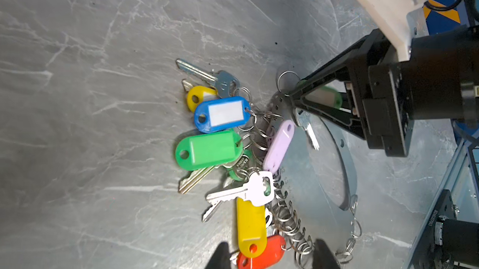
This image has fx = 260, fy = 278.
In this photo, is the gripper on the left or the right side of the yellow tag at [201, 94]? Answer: Right.
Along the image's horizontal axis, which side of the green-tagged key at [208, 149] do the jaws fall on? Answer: Right.
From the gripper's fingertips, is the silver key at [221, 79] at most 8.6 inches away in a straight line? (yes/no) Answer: Yes.
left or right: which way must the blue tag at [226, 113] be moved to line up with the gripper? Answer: Right.
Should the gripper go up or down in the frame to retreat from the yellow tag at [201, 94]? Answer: Down.
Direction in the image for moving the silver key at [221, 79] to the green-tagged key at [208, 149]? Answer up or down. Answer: Down.
